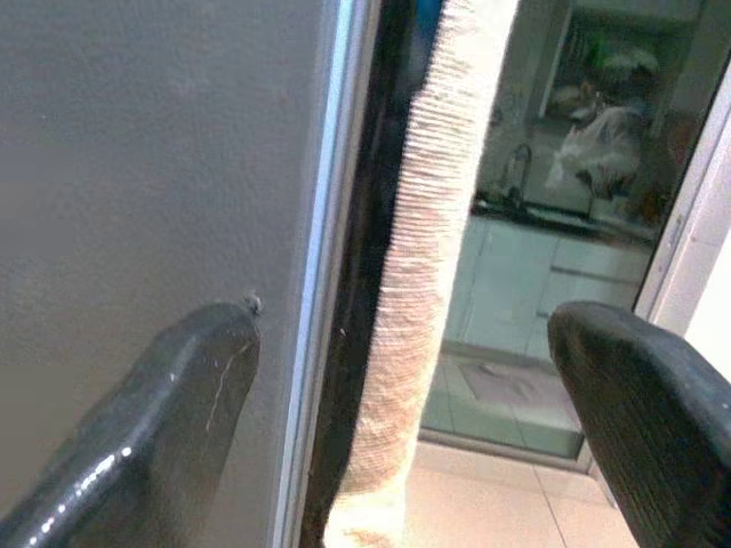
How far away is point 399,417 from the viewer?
0.15m

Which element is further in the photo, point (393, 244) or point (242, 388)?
point (393, 244)

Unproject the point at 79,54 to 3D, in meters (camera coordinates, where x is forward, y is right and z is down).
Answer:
(0.122, -0.078, -0.060)

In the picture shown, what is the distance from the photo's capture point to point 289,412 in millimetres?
156

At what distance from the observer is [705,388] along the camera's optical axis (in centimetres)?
6.2

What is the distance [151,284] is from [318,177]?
0.197 ft

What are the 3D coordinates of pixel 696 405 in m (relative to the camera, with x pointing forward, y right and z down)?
(0.061, 0.041, 0.016)

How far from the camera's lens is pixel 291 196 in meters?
0.13

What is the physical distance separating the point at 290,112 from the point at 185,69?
3.0 cm

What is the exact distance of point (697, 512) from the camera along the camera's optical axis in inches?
2.37

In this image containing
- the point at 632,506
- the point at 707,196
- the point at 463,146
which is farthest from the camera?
the point at 707,196

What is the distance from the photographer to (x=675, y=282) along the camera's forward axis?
1073mm

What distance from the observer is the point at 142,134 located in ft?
0.42

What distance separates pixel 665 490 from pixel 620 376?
0.02 metres

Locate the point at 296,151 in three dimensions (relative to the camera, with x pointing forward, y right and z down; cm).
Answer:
(12.7, -2.1, -3.5)

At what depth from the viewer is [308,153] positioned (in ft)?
0.42

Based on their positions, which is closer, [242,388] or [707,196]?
[242,388]

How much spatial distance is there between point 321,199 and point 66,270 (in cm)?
8.2

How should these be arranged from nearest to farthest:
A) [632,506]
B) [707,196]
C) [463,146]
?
[632,506] → [463,146] → [707,196]

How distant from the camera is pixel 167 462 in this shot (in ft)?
0.20

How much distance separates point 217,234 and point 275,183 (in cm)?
2.2

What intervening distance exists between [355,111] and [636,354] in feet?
0.28

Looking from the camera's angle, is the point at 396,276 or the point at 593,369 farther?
the point at 396,276
